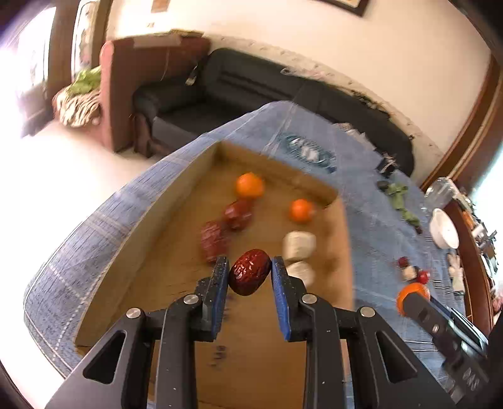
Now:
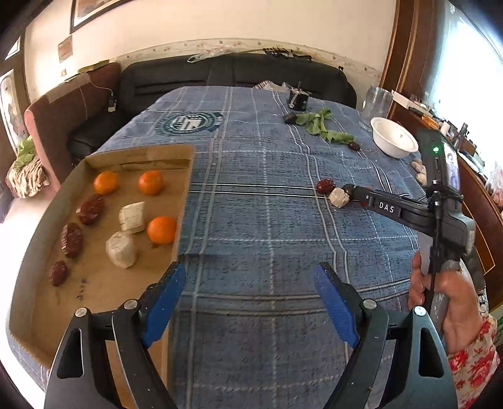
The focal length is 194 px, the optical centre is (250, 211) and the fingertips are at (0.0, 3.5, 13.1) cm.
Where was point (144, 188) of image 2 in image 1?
[298, 215]
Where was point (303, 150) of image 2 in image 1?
[392, 224]
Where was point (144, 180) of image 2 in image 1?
[300, 207]
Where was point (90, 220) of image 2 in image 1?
[240, 227]
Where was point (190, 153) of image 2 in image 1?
[333, 198]
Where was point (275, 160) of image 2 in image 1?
[378, 228]
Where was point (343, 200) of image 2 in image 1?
[411, 276]
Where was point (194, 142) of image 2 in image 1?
[328, 182]
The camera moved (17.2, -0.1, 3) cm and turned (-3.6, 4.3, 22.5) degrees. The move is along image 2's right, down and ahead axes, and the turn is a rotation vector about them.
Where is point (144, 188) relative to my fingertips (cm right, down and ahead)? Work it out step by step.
Same point in image 1: (298, 215)
Lens distortion: too large to triangulate
Depth by eye ≈ 21.8 cm
Right of the camera ≈ -13.4 cm
Down from the camera ≈ -2.9 cm
Offset = (right, down, depth) - fingertips = (-13.4, -2.9, 21.8) - (0.0, 3.5, 13.1) = (-13.4, -6.4, 8.7) cm
Would the fingertips close on that exact spot? no
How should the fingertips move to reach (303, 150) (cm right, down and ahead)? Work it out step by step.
Same point in image 1: (392, 224)
Lens distortion: too large to triangulate
Depth by eye ≈ 32.6 cm
Right of the camera ≈ 9.6 cm
Down from the camera ≈ -10.9 cm
Offset = (right, down, depth) - fingertips = (9.6, -10.9, 32.6) - (0.0, 3.5, 13.1) = (9.6, -14.4, 19.5) cm
Would the fingertips close on that exact spot? no
